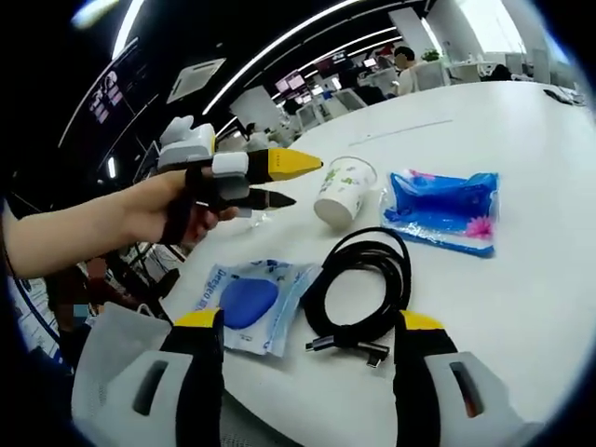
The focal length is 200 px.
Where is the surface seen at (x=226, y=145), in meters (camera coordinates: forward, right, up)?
(4.979, -2.307, 2.349)

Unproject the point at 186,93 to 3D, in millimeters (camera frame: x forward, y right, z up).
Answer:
(2439, -2180, 2427)

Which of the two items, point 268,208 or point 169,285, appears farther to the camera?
point 169,285

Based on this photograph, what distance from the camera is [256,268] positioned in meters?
0.280

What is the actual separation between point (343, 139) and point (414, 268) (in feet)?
1.754

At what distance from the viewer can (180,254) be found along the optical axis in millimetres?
1431

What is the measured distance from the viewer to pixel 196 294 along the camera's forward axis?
1.112 ft

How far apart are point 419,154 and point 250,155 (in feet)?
0.950

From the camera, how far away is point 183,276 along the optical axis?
17.89 inches

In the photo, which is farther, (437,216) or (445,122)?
(445,122)

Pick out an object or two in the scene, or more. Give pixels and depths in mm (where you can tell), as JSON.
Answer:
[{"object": "tissue pack", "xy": [441, 209], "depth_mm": 169}, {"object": "cable", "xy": [358, 289]}, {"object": "blue packet", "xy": [247, 304], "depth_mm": 216}, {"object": "cup", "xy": [341, 192], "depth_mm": 227}]

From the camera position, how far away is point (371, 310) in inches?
5.96

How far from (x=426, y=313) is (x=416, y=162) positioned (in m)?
0.250

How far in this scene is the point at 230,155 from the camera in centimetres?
15.4

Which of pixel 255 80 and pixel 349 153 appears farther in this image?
pixel 255 80

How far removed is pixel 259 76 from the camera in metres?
4.309

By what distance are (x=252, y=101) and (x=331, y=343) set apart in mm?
6135

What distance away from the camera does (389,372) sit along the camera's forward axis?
103 mm
